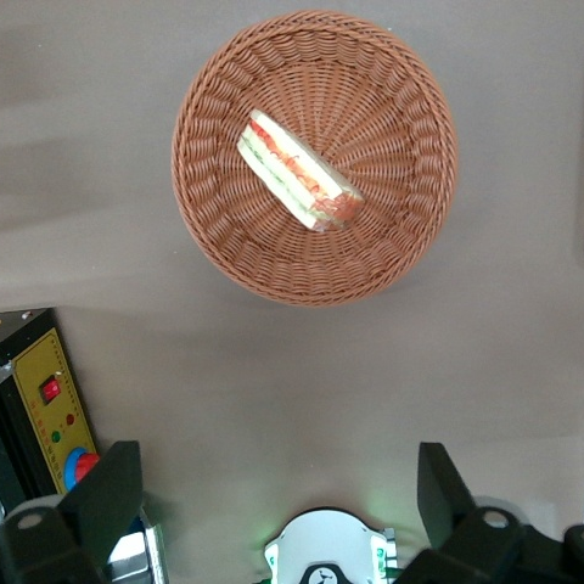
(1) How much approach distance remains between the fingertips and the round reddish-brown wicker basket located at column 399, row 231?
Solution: Roughly 38.9 centimeters ahead of the tips.
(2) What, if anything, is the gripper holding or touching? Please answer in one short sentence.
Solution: The gripper is not holding or touching anything.
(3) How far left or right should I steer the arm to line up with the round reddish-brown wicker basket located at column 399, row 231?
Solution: 10.7 centimeters to the right, approximately.
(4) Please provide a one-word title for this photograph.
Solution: Sandwich
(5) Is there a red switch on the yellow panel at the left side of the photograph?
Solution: Yes, there is.
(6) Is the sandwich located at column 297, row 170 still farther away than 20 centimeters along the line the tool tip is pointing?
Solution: yes
